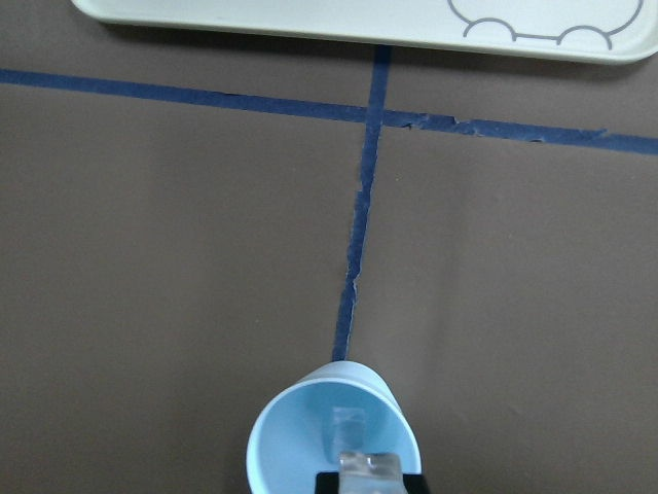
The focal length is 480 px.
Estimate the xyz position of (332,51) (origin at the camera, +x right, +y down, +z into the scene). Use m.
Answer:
(0.001, -0.114, 0.281)

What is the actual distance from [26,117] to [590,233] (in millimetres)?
347

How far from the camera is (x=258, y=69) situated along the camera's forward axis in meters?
0.286

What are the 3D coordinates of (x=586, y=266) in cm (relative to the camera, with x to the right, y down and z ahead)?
(14.2, 1.1, 26.3)

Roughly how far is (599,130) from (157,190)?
0.847 feet

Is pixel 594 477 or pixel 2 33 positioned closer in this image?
pixel 594 477

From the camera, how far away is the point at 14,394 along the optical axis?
297 mm

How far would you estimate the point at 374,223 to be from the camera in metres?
0.276

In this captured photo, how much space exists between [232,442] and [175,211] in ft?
0.465

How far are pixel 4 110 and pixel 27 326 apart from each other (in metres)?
0.139

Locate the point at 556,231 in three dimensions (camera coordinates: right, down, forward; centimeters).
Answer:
(12.6, -0.8, 26.5)

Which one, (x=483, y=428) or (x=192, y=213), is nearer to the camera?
(x=483, y=428)

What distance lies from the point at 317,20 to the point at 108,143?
5.82 inches

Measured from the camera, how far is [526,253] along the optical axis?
266 millimetres

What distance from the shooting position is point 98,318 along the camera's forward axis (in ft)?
0.959

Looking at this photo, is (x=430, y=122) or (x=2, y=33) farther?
(x=2, y=33)

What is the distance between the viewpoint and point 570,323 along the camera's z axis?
263mm

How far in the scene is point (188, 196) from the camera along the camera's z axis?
0.288 metres

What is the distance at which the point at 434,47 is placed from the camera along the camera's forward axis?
10.76 inches

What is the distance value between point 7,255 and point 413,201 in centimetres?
25.5

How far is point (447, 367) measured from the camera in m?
0.269
